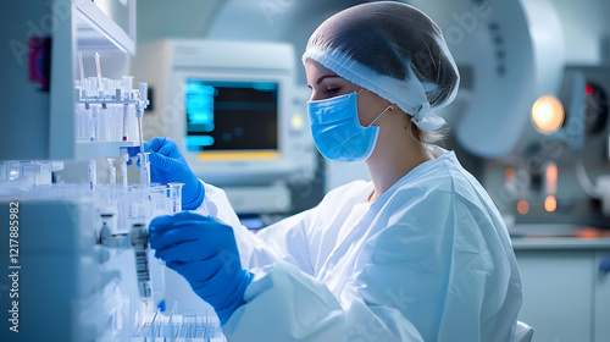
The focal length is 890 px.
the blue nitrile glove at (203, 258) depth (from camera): 140 cm
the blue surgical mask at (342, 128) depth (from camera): 176 cm
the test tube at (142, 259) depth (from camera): 135 cm
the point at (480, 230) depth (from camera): 161 cm
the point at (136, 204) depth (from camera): 140 cm
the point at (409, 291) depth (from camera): 152 cm
